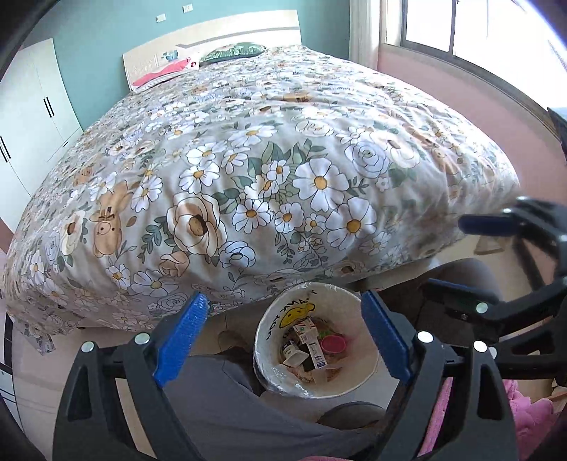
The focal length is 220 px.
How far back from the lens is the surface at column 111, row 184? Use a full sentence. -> The surface at column 111, row 184 lies at roughly 12.8 inches from the camera.
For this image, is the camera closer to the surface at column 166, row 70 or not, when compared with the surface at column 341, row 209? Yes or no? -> No
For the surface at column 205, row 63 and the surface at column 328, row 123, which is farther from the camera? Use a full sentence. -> Of the surface at column 205, row 63 and the surface at column 328, row 123, the more remote from the camera is the surface at column 205, row 63.
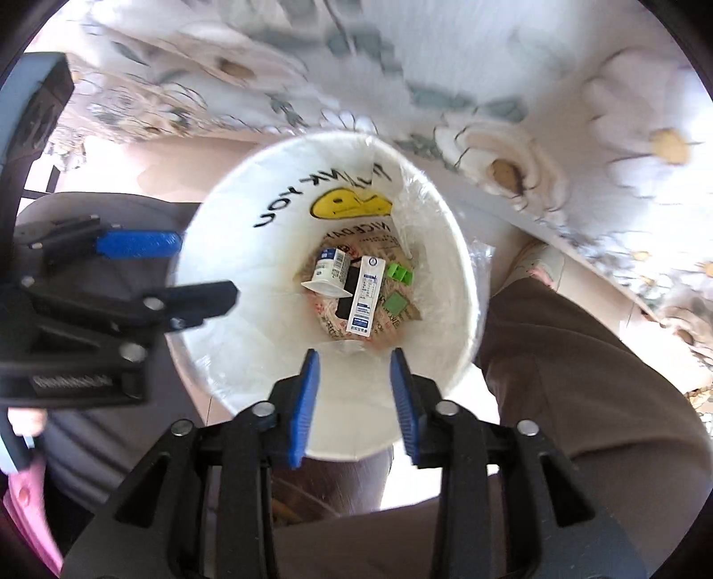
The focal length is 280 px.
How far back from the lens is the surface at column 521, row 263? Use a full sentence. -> The surface at column 521, row 263 lies at roughly 14.8 inches from the camera.
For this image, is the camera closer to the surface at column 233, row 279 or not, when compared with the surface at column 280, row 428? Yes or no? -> No
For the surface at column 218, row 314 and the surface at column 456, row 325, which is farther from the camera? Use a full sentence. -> Of the surface at column 218, row 314 and the surface at column 456, row 325, the more remote from the camera is the surface at column 456, row 325.
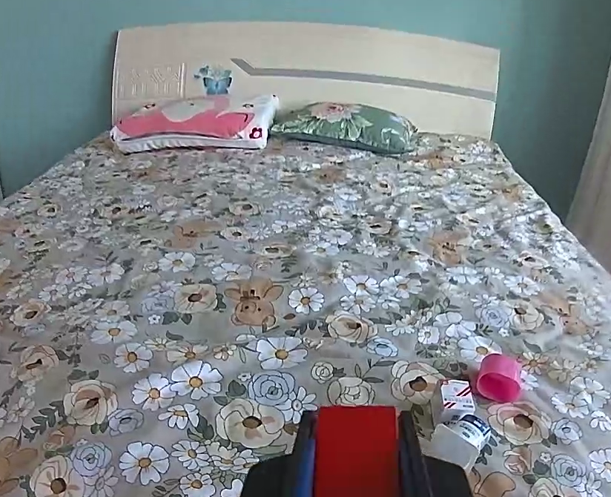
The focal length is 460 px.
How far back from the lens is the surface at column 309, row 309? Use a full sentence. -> The surface at column 309, row 309 lies at roughly 31.2 inches from the camera.
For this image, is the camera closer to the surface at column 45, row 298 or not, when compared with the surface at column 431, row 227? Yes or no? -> Yes
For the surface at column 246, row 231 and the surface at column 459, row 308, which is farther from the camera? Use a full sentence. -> Of the surface at column 246, row 231 and the surface at column 459, row 308, the more remote from the camera is the surface at column 246, row 231.
